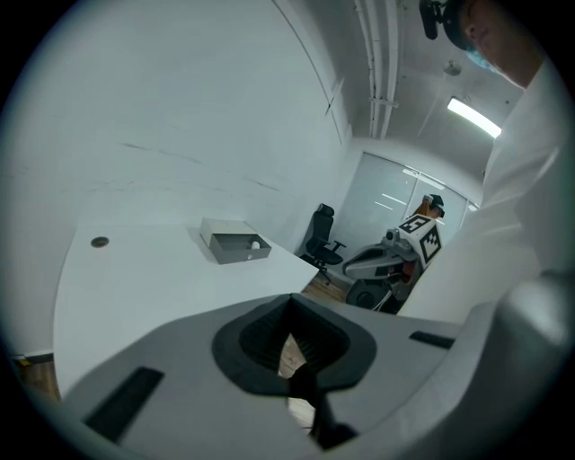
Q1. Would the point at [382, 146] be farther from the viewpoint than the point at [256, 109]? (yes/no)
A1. yes

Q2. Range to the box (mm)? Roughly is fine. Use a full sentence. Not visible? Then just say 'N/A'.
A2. From the viewpoint of this photo, the box is 580 mm away.

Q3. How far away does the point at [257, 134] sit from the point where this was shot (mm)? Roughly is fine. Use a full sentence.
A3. In this image, the depth of the point at [257, 134] is roughly 672 mm.

